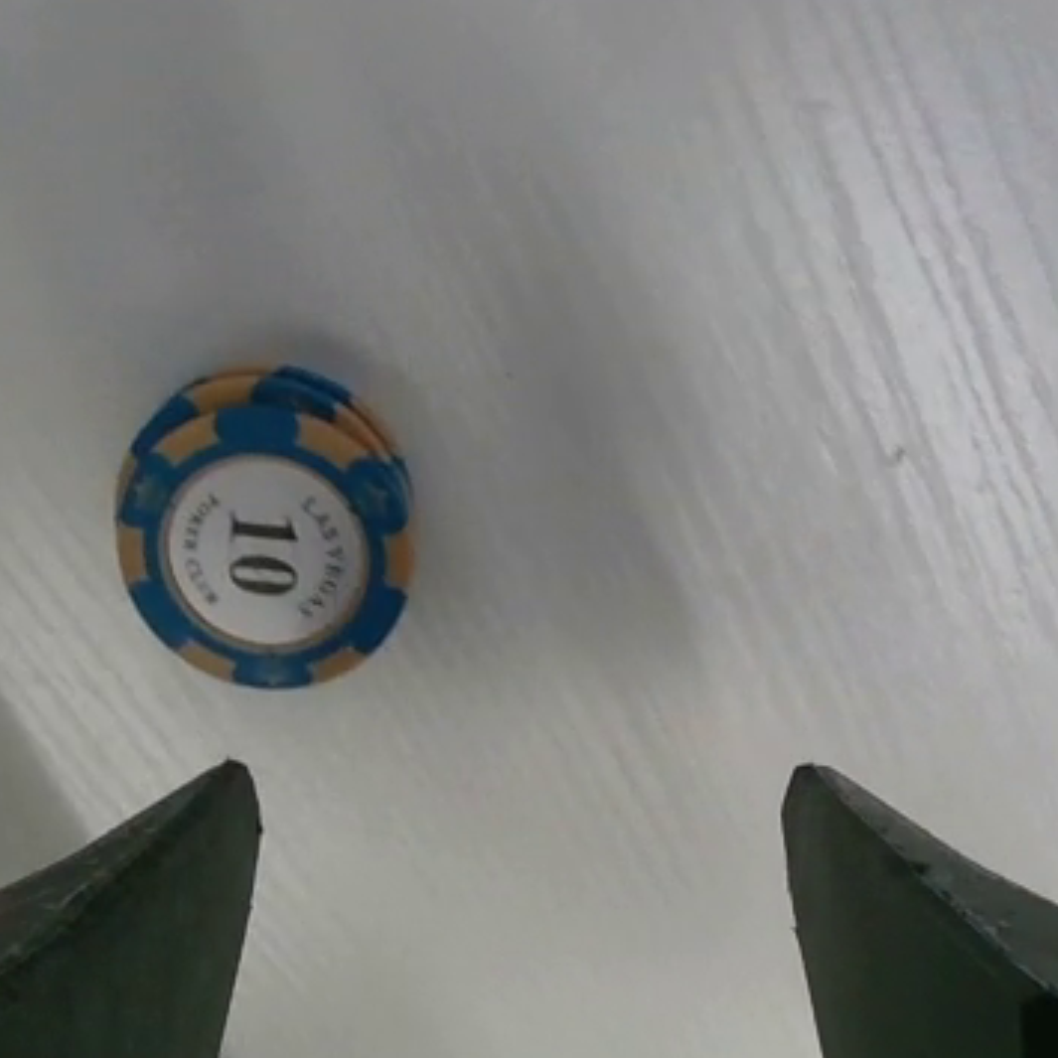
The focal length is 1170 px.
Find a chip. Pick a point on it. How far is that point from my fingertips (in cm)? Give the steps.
Where the fingertips would meet: pixel (521, 792), depth ≈ 14.9 cm
Chip: pixel (263, 531), depth ≈ 15.4 cm
Ahead = object depth - fingertip depth = 15.4 - 14.9 = 0.5 cm
Right of the fingertips ≈ -3.4 cm
Down from the fingertips ≈ -3.4 cm
Distance = sqrt(ahead^2 + right^2 + down^2) = sqrt(0.5^2 + (-3.4)^2 + (-3.4)^2) = 4.8 cm
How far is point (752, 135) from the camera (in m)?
0.146
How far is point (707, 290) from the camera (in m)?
0.153
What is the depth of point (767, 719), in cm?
17.8
